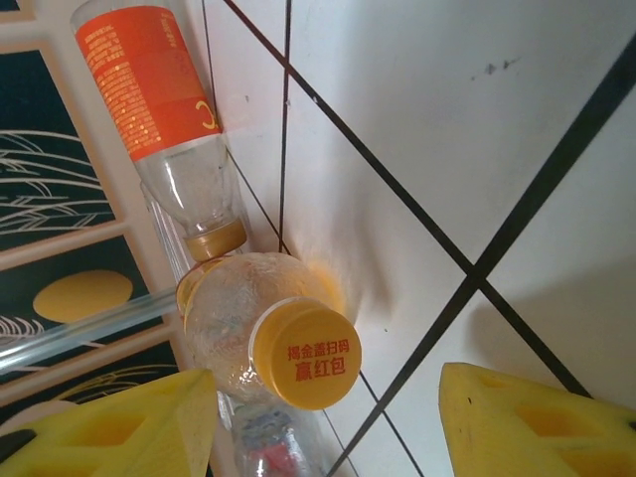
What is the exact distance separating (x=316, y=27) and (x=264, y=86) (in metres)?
0.06

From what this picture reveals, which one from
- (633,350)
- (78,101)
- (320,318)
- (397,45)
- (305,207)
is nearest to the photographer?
(633,350)

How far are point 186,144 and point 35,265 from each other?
0.64 m

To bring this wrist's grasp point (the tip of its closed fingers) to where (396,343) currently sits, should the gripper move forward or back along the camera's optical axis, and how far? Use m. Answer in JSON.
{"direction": "forward", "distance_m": 0.042}

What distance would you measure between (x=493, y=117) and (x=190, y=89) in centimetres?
20.3

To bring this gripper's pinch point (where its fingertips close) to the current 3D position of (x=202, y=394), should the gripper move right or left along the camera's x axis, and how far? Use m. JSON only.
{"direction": "left", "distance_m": 0.027}

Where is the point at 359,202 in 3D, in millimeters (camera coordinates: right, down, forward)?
(13, -13, 126)

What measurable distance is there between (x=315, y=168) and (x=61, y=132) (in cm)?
55.6

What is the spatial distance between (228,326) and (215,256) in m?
0.11

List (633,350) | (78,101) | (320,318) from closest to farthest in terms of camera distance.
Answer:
1. (633,350)
2. (320,318)
3. (78,101)

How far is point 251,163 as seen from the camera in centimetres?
22.0

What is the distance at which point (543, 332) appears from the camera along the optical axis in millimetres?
77

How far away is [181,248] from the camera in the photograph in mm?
305

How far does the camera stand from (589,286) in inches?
2.57

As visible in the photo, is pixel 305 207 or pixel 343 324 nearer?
pixel 343 324

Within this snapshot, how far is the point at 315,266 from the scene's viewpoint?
181mm

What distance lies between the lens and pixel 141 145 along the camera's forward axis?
0.23 metres

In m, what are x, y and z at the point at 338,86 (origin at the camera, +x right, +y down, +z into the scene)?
(0.006, -0.045, 0.114)

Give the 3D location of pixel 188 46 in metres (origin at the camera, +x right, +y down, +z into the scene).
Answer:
(-0.087, -0.132, 0.262)

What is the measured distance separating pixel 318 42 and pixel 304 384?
0.10 metres

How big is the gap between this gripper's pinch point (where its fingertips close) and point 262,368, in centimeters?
2.6

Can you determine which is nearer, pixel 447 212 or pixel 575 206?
pixel 575 206

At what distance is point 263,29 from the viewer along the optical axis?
0.485ft

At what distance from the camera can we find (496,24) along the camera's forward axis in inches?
2.55

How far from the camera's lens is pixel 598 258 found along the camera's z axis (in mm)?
62

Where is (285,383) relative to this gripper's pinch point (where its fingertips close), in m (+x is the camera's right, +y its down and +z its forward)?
(-0.011, 0.004, 0.015)

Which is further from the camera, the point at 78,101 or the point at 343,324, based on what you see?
the point at 78,101
